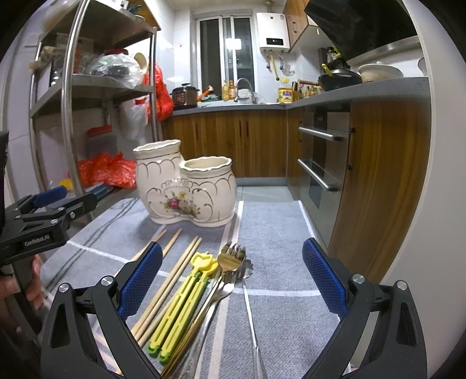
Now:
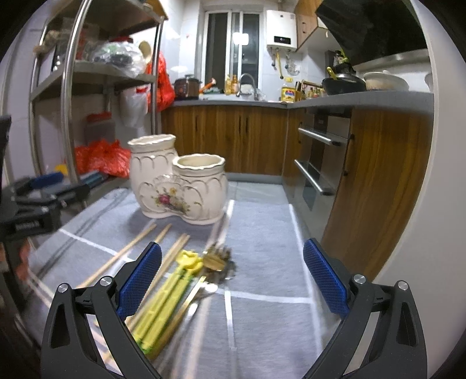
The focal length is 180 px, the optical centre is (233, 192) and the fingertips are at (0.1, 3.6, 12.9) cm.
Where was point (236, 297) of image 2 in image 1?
[255, 295]
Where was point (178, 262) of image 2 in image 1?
[192, 265]
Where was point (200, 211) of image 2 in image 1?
[210, 213]
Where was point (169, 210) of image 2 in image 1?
[179, 215]
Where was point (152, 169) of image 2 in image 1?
[159, 174]
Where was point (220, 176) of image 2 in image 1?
[228, 177]
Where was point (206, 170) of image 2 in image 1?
[214, 171]
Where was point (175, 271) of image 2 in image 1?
[190, 274]
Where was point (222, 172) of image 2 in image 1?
[230, 172]
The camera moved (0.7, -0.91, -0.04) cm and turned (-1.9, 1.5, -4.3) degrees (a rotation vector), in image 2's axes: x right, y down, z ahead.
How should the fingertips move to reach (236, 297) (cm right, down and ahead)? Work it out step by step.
Same point in image 1: (255, 295)
Lens distortion: too large to triangulate
Estimated depth ~ 16.6 cm
Right of the camera ~ 0.3 cm
Down from the camera ~ 11.0 cm
From the fingertips = (right, down, depth) - fingertips = (0.3, 11.0, 16.6) - (0.1, 3.6, 12.9) = (0.2, 7.4, 3.7) cm
Is that point where the fingertips would close? no
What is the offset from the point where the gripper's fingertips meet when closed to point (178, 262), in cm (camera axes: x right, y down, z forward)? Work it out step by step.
Same point in image 1: (192, 265)
Lens distortion: small
Corrected for the turn = (192, 265) rotated by (1.9, -1.5, 4.3) degrees = (182, 255)
Shift in y = 255 - 262 = -7 px, too small to triangulate
Estimated depth ~ 19.8 cm
Right of the camera ~ -6.7 cm
Down from the camera ~ 8.4 cm
From the fingertips = (right, down, depth) - fingertips = (-6.7, 8.4, 19.8) - (0.1, 3.6, 12.9) = (-6.8, 4.8, 6.9) cm
Is that point where the fingertips would close? no
